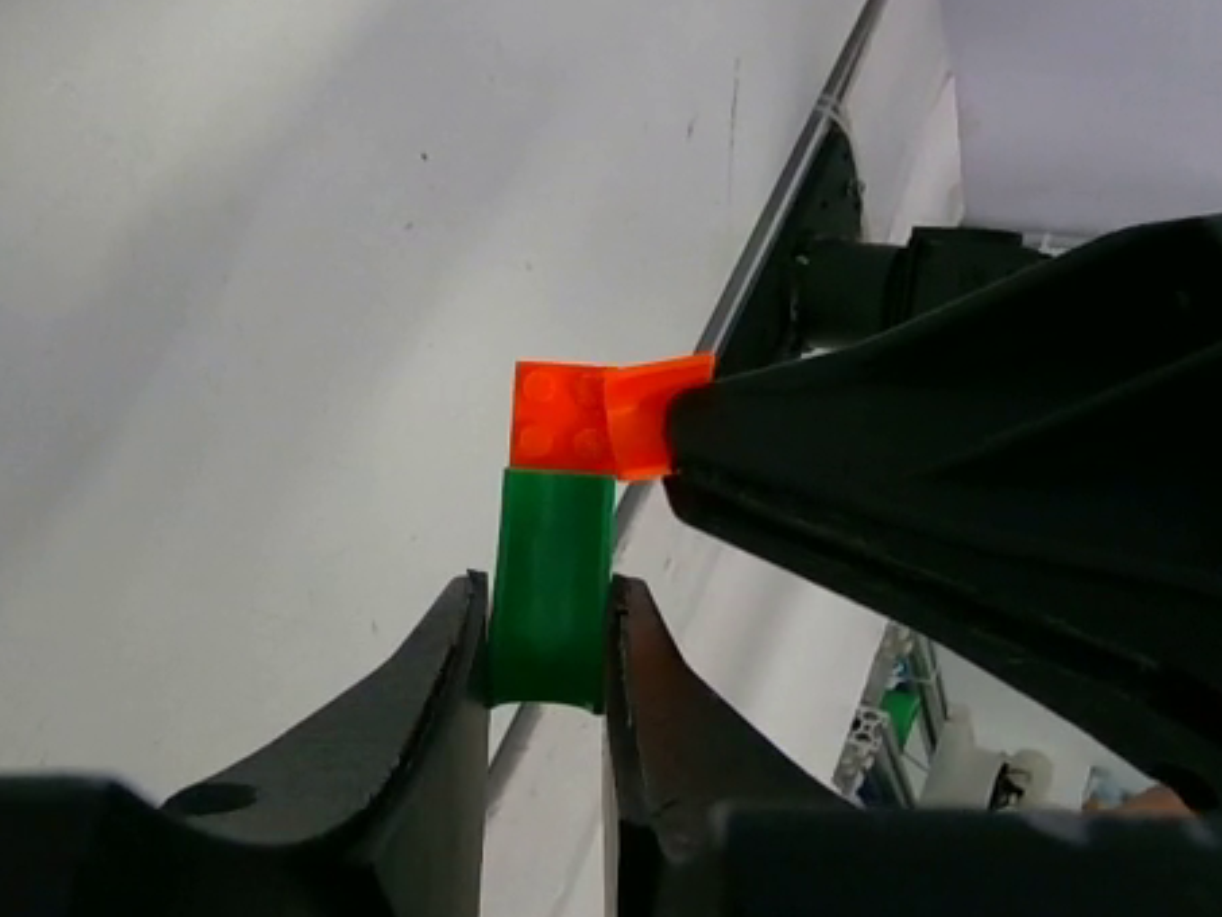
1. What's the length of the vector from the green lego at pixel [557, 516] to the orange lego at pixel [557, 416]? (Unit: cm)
1.6 cm
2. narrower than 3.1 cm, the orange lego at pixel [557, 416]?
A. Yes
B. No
A.
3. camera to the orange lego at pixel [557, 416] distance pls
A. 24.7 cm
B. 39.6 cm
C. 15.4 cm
C.
